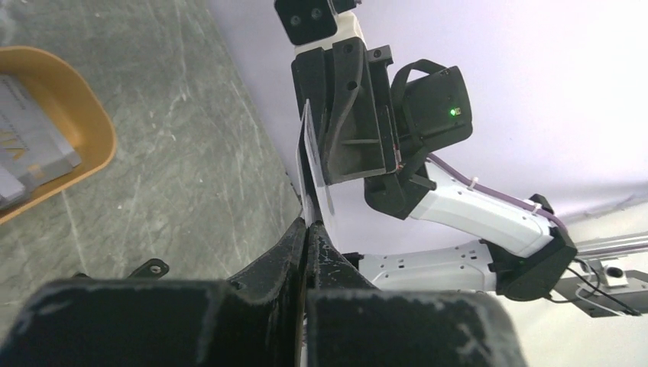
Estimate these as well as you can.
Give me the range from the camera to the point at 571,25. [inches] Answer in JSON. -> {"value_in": 22.0}
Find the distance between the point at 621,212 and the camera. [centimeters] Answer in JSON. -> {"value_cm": 76.0}
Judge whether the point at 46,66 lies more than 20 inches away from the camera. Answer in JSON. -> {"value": false}
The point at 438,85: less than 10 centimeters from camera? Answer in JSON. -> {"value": false}
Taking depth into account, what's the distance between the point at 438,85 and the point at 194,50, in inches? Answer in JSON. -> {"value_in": 15.6}
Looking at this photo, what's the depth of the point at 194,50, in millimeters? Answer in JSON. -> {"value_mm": 519}
